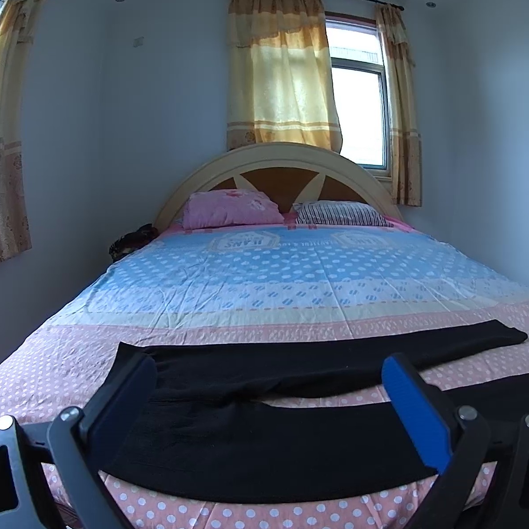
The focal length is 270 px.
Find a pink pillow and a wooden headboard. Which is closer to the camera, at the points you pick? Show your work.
Pink pillow: at (220, 208), depth ≈ 154.8 cm
Wooden headboard: at (291, 174), depth ≈ 187.7 cm
Depths: 154.8 < 187.7
Closer to the camera: pink pillow
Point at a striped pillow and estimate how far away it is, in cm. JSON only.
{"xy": [313, 212], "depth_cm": 168.9}
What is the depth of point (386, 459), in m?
0.251
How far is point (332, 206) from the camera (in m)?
1.703
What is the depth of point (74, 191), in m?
1.506
